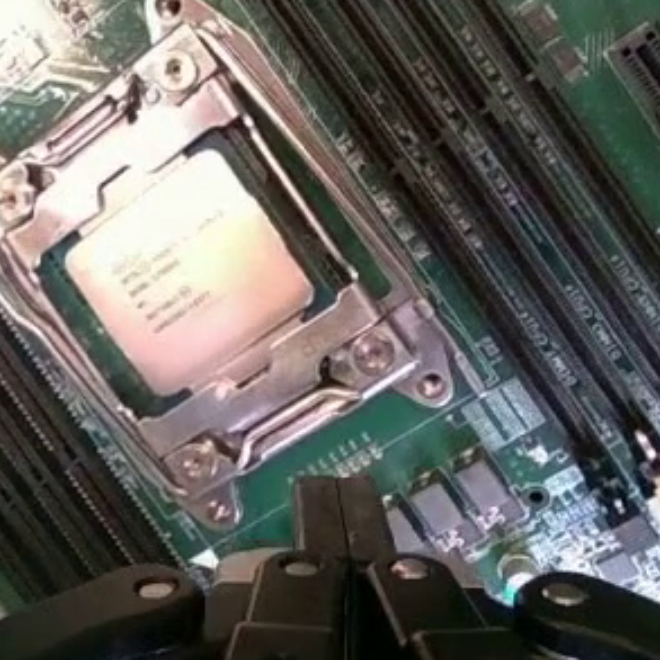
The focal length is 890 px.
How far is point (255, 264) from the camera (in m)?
0.180
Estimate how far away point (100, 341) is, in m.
0.193
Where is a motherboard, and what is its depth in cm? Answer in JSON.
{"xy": [210, 109], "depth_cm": 17.7}
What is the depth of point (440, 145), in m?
0.172
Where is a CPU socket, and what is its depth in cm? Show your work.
Location: (215, 287)
Edges: (77, 109), (330, 423)
Apparent span = sqrt((330 - 77)^2 + (423 - 109)^2) = 403 px
True span: about 8.4 cm
Distance = focal length * true span / apparent span = 890 * 8.4 / 403 = 18.6 cm
